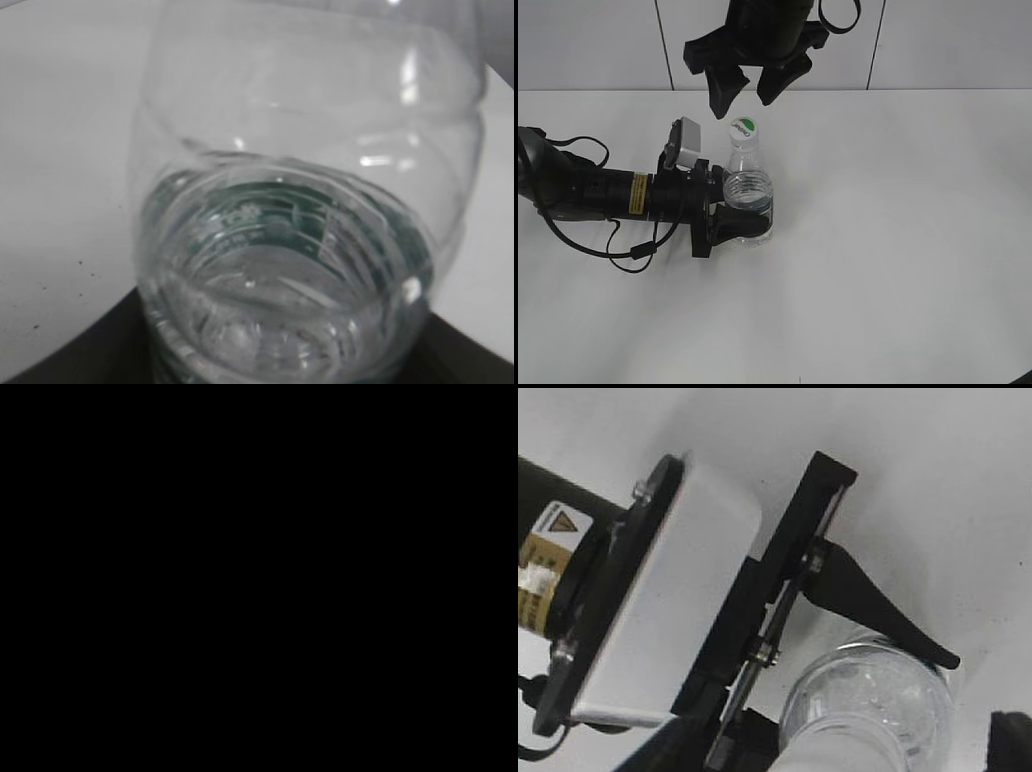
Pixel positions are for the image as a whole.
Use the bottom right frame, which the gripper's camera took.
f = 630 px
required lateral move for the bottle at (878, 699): Right
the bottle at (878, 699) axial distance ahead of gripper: 2.7 inches
